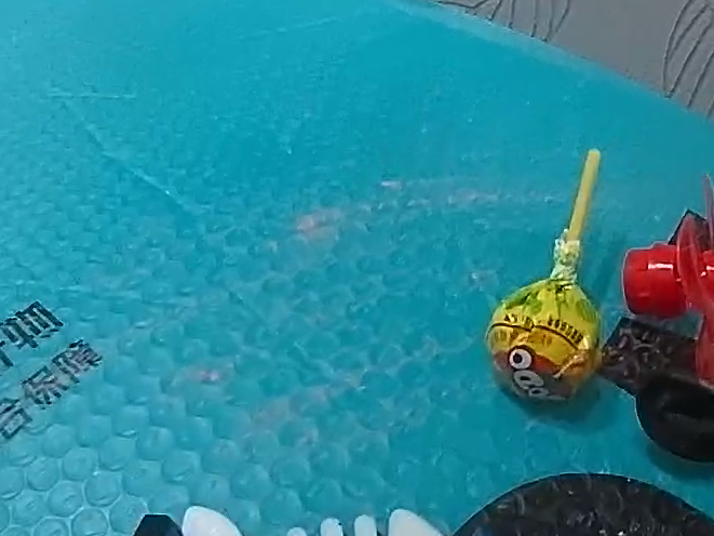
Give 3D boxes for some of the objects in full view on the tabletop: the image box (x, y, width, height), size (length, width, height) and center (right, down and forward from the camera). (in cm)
1. yellow wrapped lollipop: [486, 149, 116, 251], [6.1, 2.4, 2.1], [4.5, 0.4, 16.0] cm

